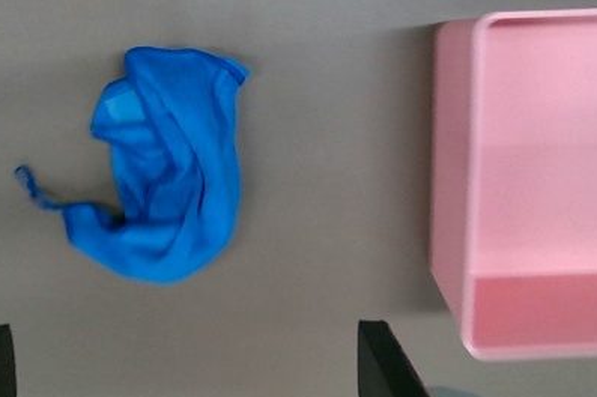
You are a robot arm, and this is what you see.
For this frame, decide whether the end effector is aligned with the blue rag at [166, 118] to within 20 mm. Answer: No
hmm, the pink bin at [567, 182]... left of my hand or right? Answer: Right
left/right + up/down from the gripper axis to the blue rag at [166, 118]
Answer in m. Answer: Left by 0.031 m and up by 0.029 m
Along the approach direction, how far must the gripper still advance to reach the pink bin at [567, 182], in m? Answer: 0.307 m
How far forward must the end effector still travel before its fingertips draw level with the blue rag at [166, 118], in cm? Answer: 28.7 cm
